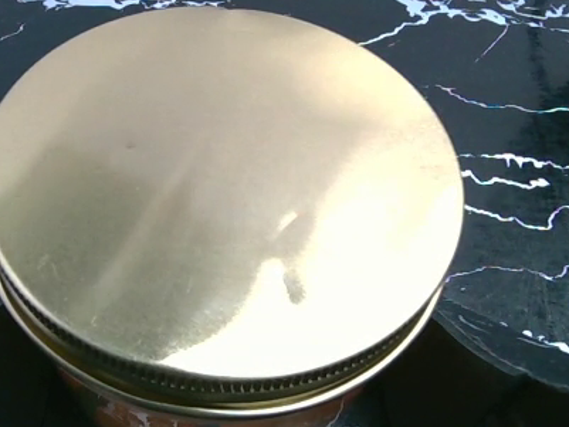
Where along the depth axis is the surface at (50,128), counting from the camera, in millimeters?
Maybe 90 mm.
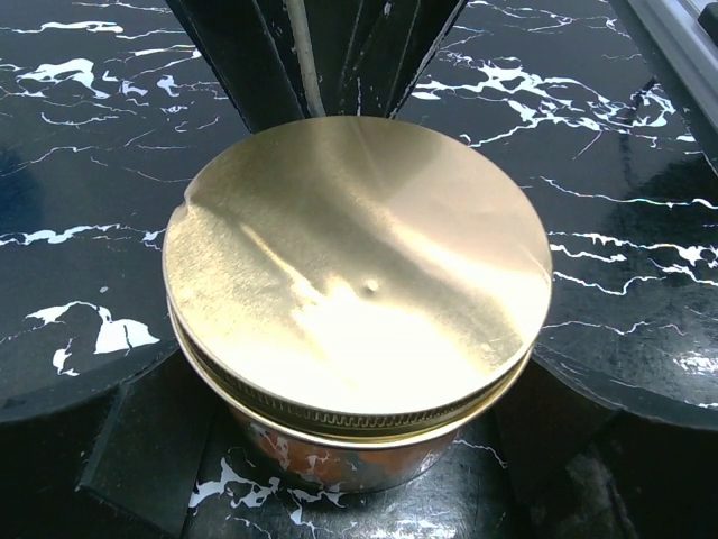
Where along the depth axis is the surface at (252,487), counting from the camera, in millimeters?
Maybe 125 mm.
